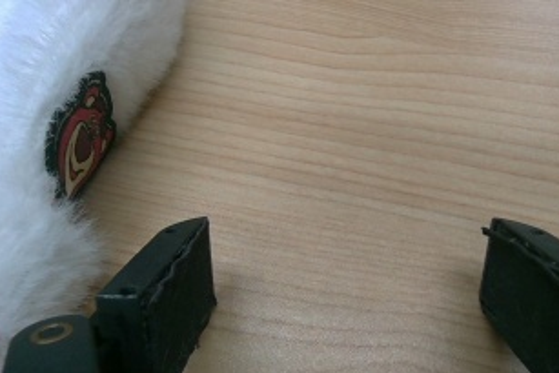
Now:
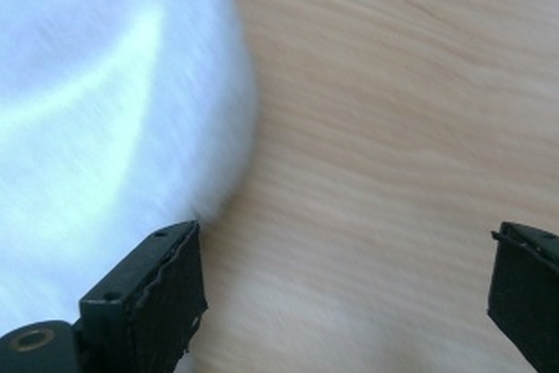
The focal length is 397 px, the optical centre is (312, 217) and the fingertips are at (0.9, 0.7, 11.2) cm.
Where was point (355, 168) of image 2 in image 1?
[301, 60]
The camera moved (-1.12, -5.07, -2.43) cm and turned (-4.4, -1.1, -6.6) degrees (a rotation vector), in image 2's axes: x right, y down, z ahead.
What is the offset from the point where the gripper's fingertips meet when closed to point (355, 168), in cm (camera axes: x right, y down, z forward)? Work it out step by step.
Match in image 1: (301, 60)
Lens distortion: small
Corrected for the turn = (301, 60) rotated by (4.4, 1.1, 6.6) degrees = (329, 24)
Shift in y = 24 - 168 = -144 px
Pixels from centre = 24 - 217 = -193 px
Depth = (focal length * move down - pixels from centre * move ahead) / shift = (397 * (-5.07) - (-193) * (-2.43)) / (-144) = (-2012.79 - 468.99) / (-144) = -2481.78 / (-144) = 17.2 cm
Right of the camera = (x - centre x) * depth / focal length = (355 - 312) * 17.2 / 397 = 1.9 cm
Down from the camera = (y - centre y) * depth / focal length = (168 - 217) * 17.2 / 397 = -2.1 cm
Offset = (right, down, depth) - fingertips = (1.9, -2.1, 17.2) - (0.9, 0.7, 11.2) = (1.0, -2.8, 6.0) cm
Is that point where the fingertips would close? no
